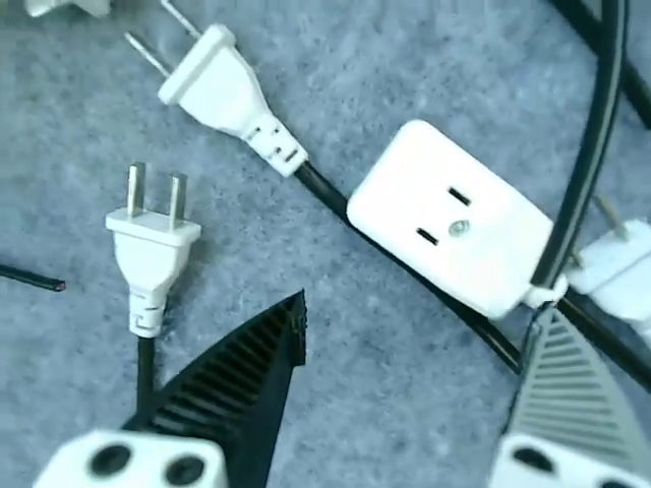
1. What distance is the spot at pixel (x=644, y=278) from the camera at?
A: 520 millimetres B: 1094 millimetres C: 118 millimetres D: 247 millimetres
C
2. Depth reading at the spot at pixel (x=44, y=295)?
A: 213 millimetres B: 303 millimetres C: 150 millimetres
C
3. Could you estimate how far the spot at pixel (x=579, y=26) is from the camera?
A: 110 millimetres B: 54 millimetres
A
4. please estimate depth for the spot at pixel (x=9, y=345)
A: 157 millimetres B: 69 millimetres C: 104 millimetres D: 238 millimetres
A
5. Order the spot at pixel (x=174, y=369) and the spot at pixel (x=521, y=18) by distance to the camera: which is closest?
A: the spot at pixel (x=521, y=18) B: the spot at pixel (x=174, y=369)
A
